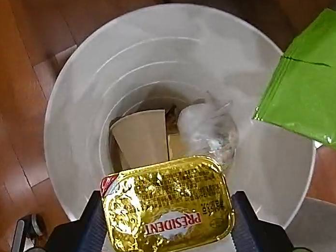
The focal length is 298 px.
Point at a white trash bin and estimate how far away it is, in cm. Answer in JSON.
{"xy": [73, 104], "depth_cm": 29.6}
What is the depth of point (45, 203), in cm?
71.8
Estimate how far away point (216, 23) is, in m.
0.311
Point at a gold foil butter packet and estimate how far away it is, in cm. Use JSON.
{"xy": [168, 207], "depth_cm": 10.8}
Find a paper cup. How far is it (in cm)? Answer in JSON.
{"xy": [140, 136], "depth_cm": 44.3}
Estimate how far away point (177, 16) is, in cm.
30.8
